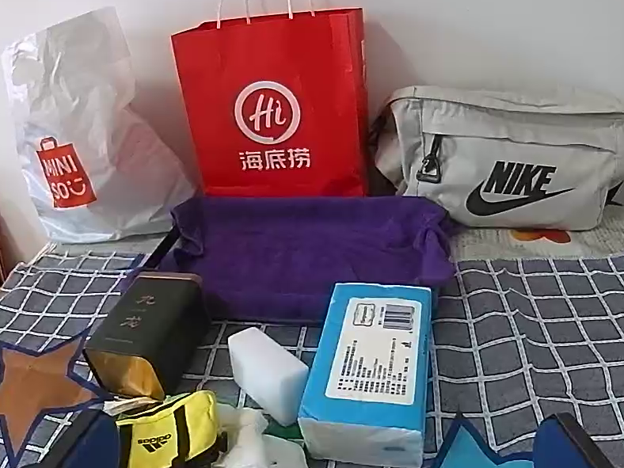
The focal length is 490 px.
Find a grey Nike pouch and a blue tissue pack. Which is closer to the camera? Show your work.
Grey Nike pouch: pixel (538, 158), depth ≈ 56.5 cm
Blue tissue pack: pixel (363, 405), depth ≈ 33.9 cm
Depths: 33.9 < 56.5
Closer: blue tissue pack
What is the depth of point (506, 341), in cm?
44.1
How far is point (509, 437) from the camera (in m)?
0.357
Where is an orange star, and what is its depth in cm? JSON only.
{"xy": [37, 384], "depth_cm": 44.3}
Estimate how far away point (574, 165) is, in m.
0.561
